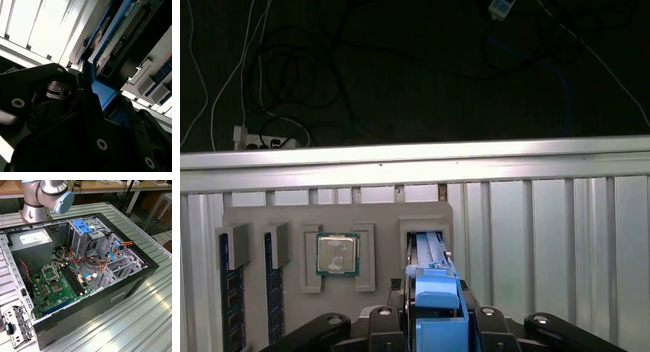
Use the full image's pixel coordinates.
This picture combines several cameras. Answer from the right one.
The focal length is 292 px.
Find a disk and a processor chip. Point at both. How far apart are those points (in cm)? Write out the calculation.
Disk: at (428, 256), depth ≈ 17.2 cm
Processor chip: at (336, 254), depth ≈ 24.9 cm
Gap in the image plane ≈ 7.8 cm
Depth gap = 24.9 − 17.2 = 7.7 cm
Total distance = √(gap in the image plane² + depth gap²) = √(7.8² + 7.7²) = 11.0 cm
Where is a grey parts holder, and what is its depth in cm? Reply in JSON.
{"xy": [377, 216], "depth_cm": 26.1}
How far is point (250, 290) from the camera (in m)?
0.261
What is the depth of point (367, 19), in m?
1.075
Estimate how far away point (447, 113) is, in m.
1.099
